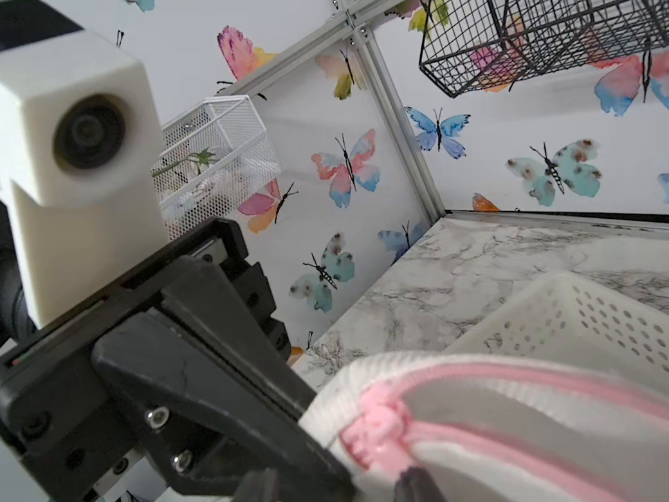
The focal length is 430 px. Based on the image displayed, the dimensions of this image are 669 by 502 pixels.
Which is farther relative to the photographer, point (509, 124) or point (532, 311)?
point (509, 124)

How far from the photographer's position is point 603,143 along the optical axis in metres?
0.596

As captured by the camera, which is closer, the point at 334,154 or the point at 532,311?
the point at 532,311

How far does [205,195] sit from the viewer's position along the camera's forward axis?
1.663 ft

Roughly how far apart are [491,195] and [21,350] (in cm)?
77.6

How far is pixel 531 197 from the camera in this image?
2.402 feet

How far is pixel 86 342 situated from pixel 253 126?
0.451 metres

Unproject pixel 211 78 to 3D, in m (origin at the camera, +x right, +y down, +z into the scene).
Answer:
(-0.193, -0.252, 0.673)

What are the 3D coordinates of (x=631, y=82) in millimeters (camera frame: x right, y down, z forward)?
(356, -189, 527)

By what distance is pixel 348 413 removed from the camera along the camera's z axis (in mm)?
105

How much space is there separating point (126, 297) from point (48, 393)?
0.032 meters

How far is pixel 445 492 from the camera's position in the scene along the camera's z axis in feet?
0.318

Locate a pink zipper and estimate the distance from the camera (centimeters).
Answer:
(377, 423), 10.0 centimeters

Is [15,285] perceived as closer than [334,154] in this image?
Yes

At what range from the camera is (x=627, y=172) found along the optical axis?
0.597m

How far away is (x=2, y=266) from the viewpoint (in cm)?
18.9

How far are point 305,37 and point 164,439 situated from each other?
27.24 inches

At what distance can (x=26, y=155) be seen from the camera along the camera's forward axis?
88 mm
